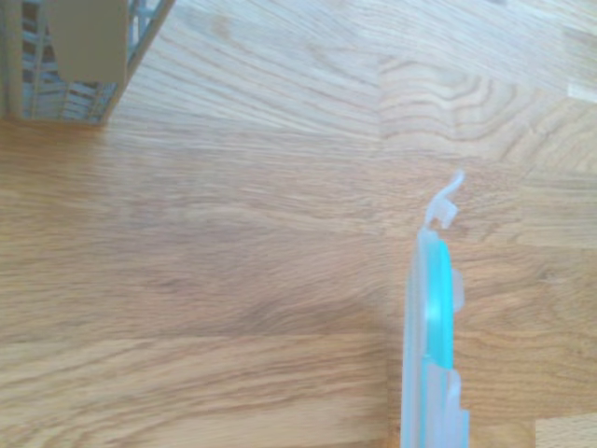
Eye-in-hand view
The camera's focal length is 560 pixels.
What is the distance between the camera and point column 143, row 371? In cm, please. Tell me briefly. Roughly 23.2 centimetres from the viewpoint.
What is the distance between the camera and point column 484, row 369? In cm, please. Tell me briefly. Roughly 31.1 centimetres from the viewpoint.
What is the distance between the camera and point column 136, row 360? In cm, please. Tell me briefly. Roughly 23.2 centimetres from the viewpoint.
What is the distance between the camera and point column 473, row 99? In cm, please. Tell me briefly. Roughly 33.7 centimetres from the viewpoint.
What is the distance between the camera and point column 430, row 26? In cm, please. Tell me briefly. Roughly 33.0 centimetres from the viewpoint.
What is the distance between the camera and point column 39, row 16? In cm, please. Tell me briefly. Roughly 15.2 centimetres from the viewpoint.
